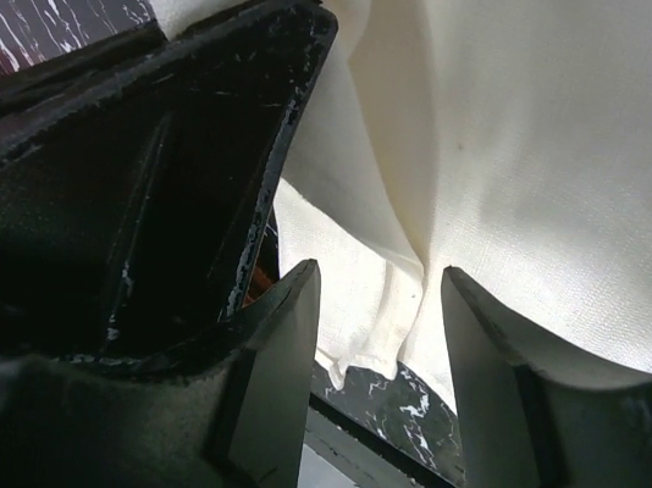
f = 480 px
The TCP must translate sideways to align with the cloth at pixel (x=535, y=118), by 1.8 inches right.
The remaining forward travel before the fingers are even with the cloth at pixel (x=535, y=118) is 1.0 inches.
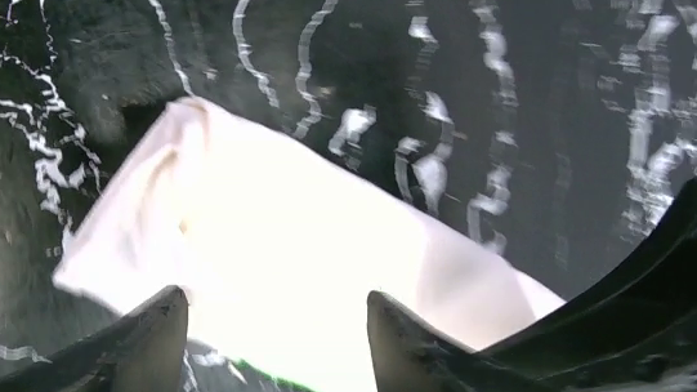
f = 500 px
The remaining forward travel before the fingers are even with the cloth at pixel (x=277, y=243) is 1.9 inches.
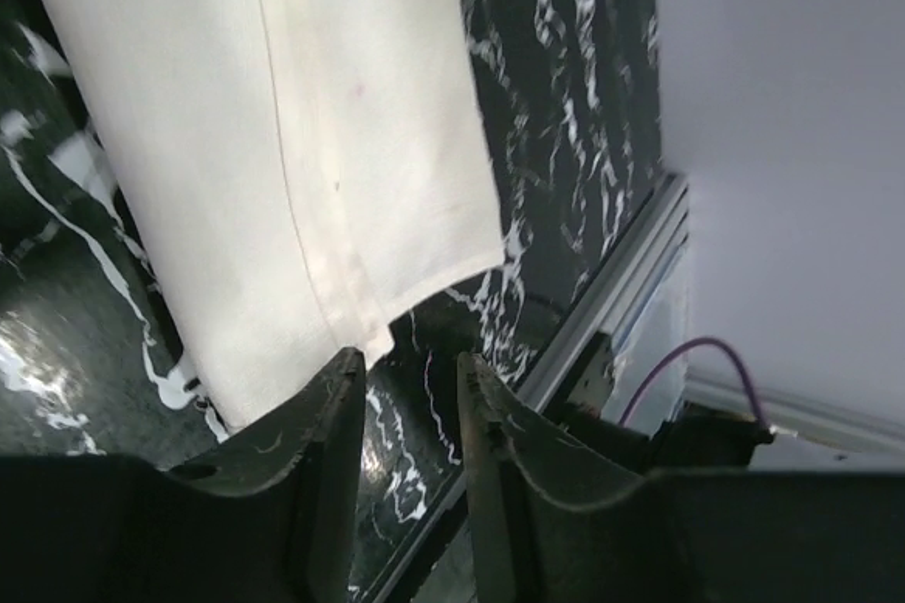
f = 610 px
The remaining forward travel before the fingers are even with the cloth at pixel (x=267, y=55) is 4.3 inches.
